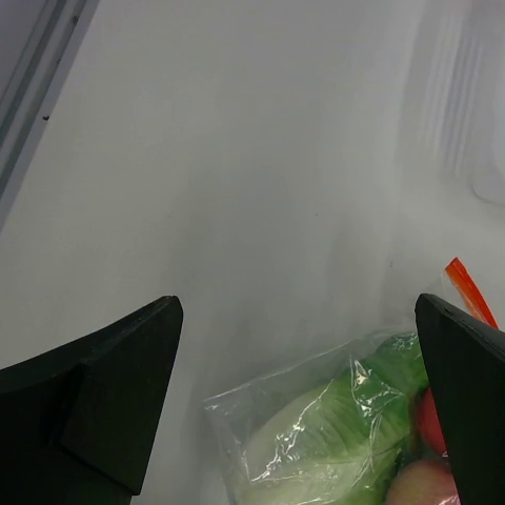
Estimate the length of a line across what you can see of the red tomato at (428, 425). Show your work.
Actual size ≈ 3.7 cm
Opposite edges: (421, 397), (436, 452)
Apparent size = √((436 - 421)² + (452 - 397)²) = 57 px
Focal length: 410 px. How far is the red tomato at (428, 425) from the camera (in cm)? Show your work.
Depth = focal length × actual size / apparent size = 410 × 3.7 / 57 = 26.6 cm
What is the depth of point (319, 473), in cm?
26.6
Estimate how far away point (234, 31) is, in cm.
42.0
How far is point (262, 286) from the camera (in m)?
0.373
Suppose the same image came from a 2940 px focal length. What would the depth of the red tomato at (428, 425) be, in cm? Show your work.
Depth = focal length × actual size / apparent size = 2940 × 3.7 / 57 = 190.8 cm
